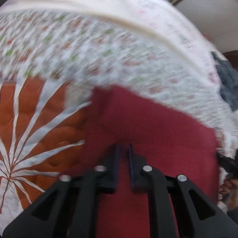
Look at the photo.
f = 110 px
Question: Please determine whether the quilt at (30, 128) is closer to the camera than the red knit garment at (159, 132).
Answer: yep

Question: Please determine whether the spot at (69, 150) is closer to the camera than the spot at (97, 91).
Answer: yep

Question: Please determine whether the spot at (50, 110) is closer to the camera than the spot at (108, 65).
Answer: yep

Question: Please determine whether the spot at (40, 113) is closer to the camera than the spot at (137, 118).
Answer: yep

Question: Give me the range from the camera to the spot at (148, 124). [m]
Answer: 0.134 m

